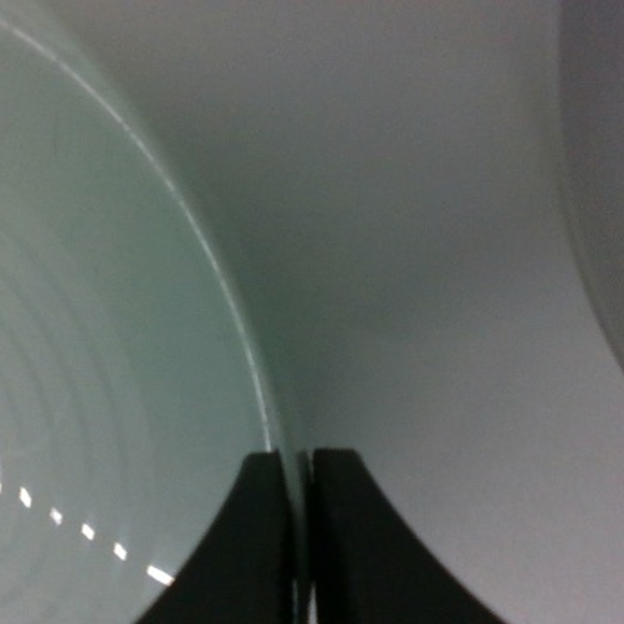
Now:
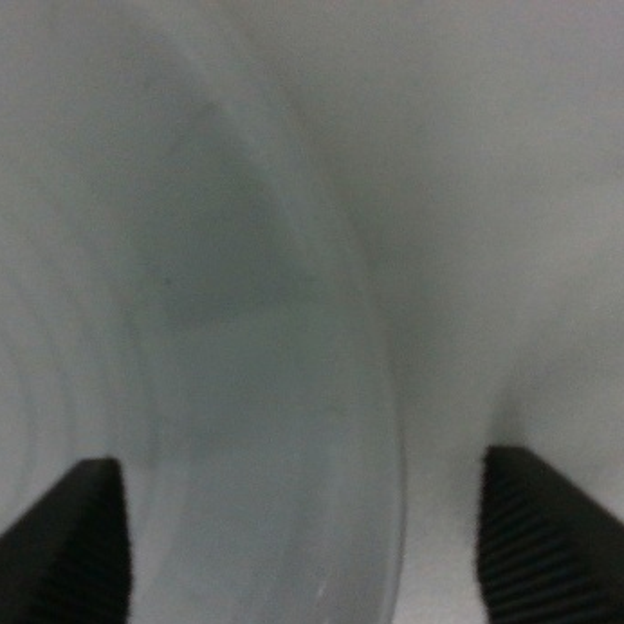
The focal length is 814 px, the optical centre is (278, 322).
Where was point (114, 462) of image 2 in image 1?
on the gripper
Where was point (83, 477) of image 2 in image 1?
on the gripper
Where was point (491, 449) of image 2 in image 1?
on the gripper
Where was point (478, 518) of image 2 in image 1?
on the gripper
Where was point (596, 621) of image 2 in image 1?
on the gripper
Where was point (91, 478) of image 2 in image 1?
on the gripper
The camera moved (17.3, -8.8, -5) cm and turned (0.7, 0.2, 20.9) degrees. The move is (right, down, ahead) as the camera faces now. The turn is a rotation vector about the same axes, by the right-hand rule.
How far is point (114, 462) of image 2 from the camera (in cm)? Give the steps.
Same point in image 1: it moves with the camera, so can't triangulate
Depth by eye ≈ 11.6 cm
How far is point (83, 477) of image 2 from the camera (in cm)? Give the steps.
Same point in image 1: it moves with the camera, so can't triangulate
Depth by eye ≈ 10.8 cm
